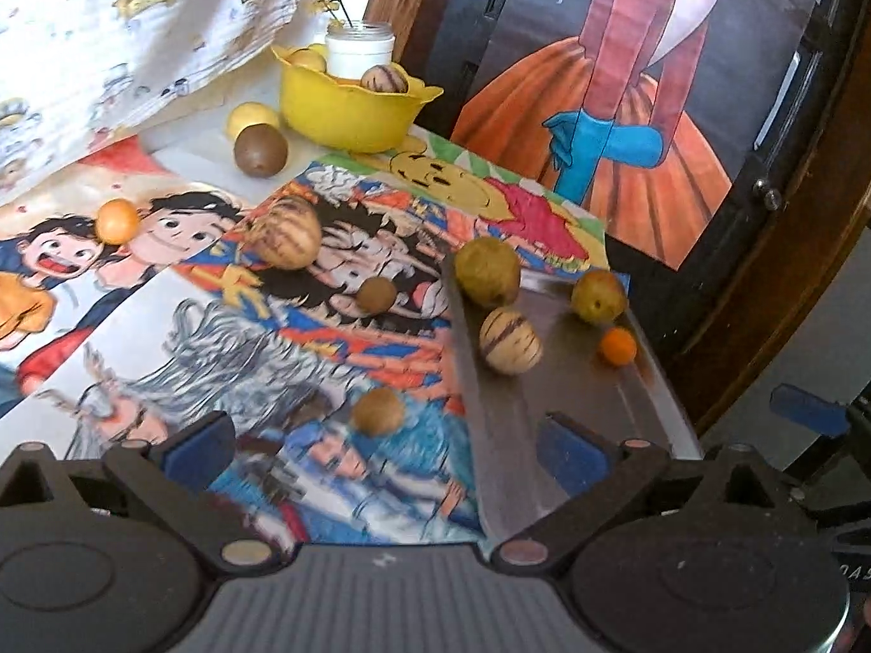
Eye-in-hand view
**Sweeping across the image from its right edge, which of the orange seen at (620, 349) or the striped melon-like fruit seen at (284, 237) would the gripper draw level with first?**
The orange

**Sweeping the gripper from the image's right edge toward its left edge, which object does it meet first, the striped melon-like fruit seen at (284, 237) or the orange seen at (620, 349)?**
The orange

